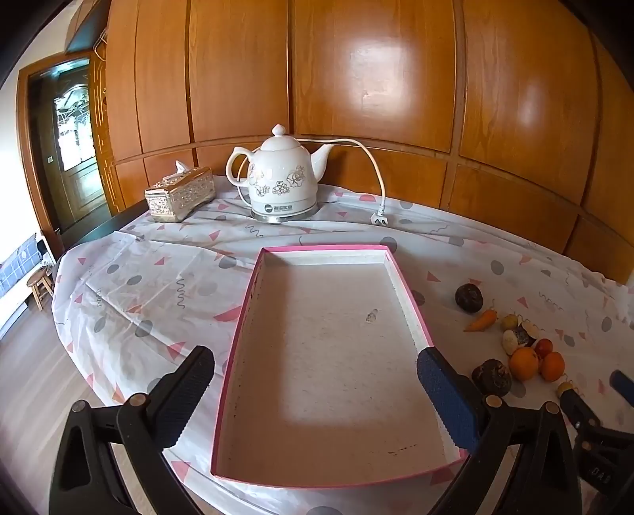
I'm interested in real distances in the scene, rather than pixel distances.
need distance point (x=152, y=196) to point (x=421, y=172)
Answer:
64.6 cm
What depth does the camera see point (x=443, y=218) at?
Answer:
48.1 cm
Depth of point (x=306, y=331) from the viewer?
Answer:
26.2 cm
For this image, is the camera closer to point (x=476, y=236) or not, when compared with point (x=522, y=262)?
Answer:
no
